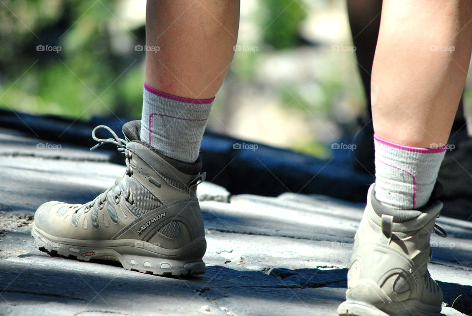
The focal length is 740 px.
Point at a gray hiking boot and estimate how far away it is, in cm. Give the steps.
Position in the image: (133, 215)
Opposite edges: (31, 232), (198, 204)
Size in pixels = sqrt((198 - 31)**2 + (232 - 204)**2) = 169 px
Physical size ~ 27.3 cm
Depth = focal length * physical size / size in pixels = 740 * 27.3 / 169 = 119.5 cm
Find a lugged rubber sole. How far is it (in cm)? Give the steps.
Position in the image: (127, 255)
Opposite edges: (37, 244), (205, 266)
Size in pixels = sqrt((205 - 37)**2 + (266 - 244)**2) = 169 px
Physical size ~ 27.2 cm
Depth = focal length * physical size / size in pixels = 740 * 27.2 / 169 = 119.1 cm
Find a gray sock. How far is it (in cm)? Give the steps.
Position in the image: (174, 123)
Opposite edges: (143, 94), (199, 149)
Size in pixels = sqrt((199 - 143)**2 + (149 - 94)**2) = 78 px
Physical size ~ 12.6 cm
Depth = focal length * physical size / size in pixels = 740 * 12.6 / 78 = 119.5 cm
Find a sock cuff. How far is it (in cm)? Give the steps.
Position in the image: (177, 97)
Opposite edges: (144, 88), (211, 102)
Size in pixels = sqrt((211 - 144)**2 + (102 - 88)**2) = 68 px
Physical size ~ 10.9 cm
Depth = focal length * physical size / size in pixels = 740 * 10.9 / 68 = 118.6 cm
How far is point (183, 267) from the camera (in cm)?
116.0
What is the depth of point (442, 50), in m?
1.020
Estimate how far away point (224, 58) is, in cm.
118.0
